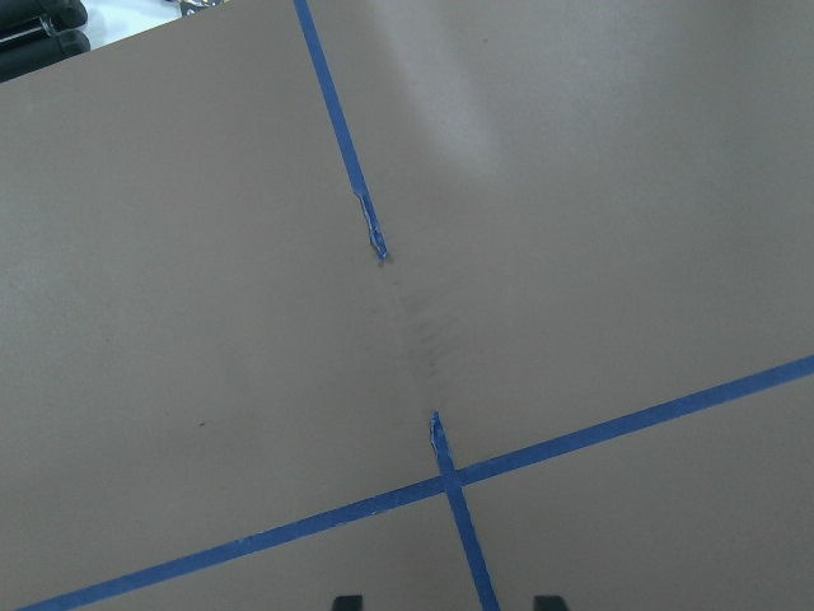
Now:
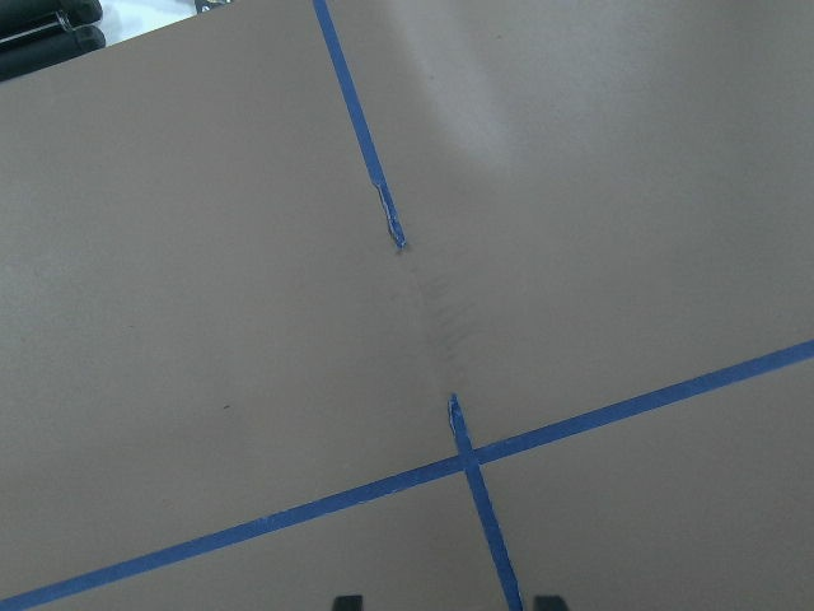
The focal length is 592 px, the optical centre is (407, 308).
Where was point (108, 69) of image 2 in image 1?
[87, 75]
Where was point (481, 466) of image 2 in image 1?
[463, 487]
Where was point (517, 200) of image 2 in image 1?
[502, 210]
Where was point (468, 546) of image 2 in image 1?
[449, 571]
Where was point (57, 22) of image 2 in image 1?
[41, 27]
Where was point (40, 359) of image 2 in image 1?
[14, 374]
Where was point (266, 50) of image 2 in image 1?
[247, 55]
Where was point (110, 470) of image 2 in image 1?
[84, 489]
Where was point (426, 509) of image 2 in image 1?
[407, 532]
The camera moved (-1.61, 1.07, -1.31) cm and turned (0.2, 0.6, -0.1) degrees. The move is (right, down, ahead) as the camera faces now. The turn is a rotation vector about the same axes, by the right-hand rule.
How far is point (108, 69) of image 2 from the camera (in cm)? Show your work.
Same point in image 1: (87, 75)
Lens distortion: small
With the camera's turn undone = (87, 75) rotated by (-0.2, -0.6, 0.1) degrees = (80, 75)
Parallax in x = 80 - 108 = -28 px
Pixels from centre = 80 - 407 = -327 px
Depth = (focal length × move right - pixels from centre × move ahead) / parallax = (592 × (-1.61) - (-327) × (-1.31)) / (-28) = (-953.12 - 428.37) / (-28) = -1381.49 / (-28) = 49.3 cm
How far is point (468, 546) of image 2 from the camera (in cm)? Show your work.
Same point in image 1: (449, 571)
Lens distortion: small
With the camera's turn undone = (449, 571) rotated by (-0.2, -0.6, 0.1) degrees = (442, 573)
Parallax in y = 573 - 546 = 27 px
Pixels from centre = 573 - 308 = 265 px
Depth = (focal length × move down - pixels from centre × move ahead) / parallax = (592 × 1.07 - 265 × (-1.31)) / 27 = (633.44 - (-347.15)) / 27 = 980.59 / 27 = 36.3 cm
